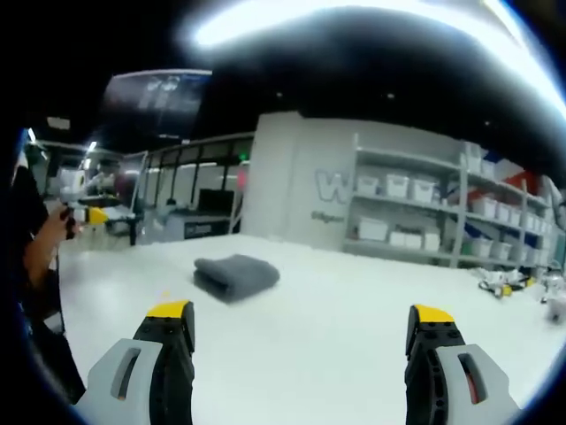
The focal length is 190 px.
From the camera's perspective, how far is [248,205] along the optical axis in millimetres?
3017

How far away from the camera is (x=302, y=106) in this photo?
278.4 cm

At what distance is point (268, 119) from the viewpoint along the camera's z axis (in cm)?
300.6

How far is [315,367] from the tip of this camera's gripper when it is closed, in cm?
18.7

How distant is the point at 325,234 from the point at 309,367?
2.505 m

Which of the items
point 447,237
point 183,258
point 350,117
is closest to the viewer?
point 183,258

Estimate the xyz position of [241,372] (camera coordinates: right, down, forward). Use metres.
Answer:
(-0.071, 0.209, 0.186)

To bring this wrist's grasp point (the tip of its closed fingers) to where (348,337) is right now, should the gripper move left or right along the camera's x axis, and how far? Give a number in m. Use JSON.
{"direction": "right", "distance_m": 0.092}

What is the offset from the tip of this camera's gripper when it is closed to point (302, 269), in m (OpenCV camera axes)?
(0.025, 0.137, 0.575)

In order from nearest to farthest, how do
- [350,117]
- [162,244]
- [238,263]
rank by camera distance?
[238,263]
[162,244]
[350,117]

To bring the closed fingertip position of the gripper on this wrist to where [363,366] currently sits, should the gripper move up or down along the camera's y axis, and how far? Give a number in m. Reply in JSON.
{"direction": "down", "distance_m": 0.174}

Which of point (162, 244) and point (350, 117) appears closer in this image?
point (162, 244)

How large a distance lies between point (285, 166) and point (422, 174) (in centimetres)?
211.4

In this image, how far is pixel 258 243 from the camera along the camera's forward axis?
1072 millimetres

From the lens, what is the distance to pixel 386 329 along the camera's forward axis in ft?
1.024

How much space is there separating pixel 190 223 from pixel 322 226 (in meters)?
1.827

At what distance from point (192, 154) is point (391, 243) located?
187.36 inches

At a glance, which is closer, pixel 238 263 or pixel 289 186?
pixel 238 263

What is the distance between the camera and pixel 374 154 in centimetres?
205.7

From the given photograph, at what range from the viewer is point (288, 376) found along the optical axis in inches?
7.51

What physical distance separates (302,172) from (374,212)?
1.211 m

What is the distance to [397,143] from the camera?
239.1 centimetres

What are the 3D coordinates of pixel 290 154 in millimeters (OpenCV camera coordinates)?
(-48, -1025, 2847)

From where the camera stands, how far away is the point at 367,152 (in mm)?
2047

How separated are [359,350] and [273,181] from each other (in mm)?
2812

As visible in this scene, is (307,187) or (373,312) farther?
(307,187)

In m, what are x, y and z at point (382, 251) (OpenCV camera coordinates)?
(1.226, 0.448, 2.361)
